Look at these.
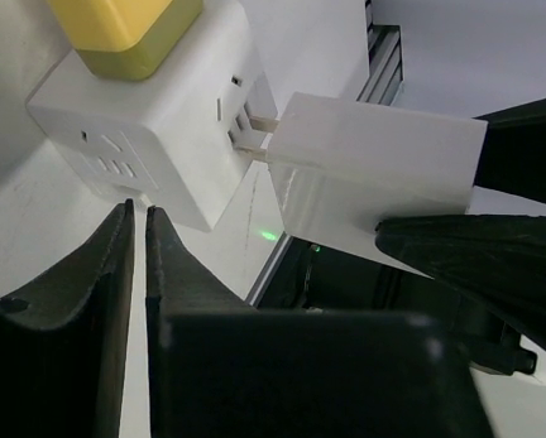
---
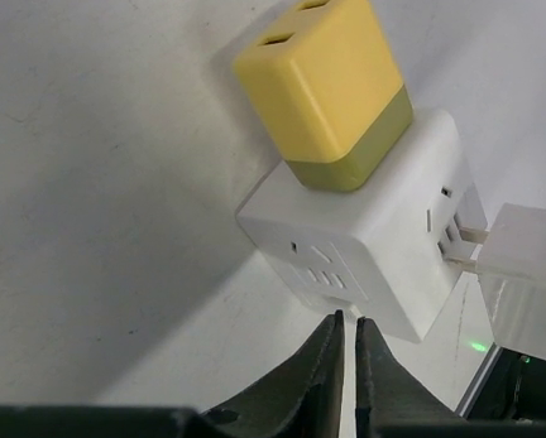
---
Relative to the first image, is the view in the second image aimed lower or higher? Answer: Higher
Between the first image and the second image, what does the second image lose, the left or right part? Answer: Right
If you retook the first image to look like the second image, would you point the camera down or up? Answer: Up
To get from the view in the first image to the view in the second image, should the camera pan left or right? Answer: Left
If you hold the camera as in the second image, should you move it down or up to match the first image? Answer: Down
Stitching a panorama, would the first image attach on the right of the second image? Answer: Yes
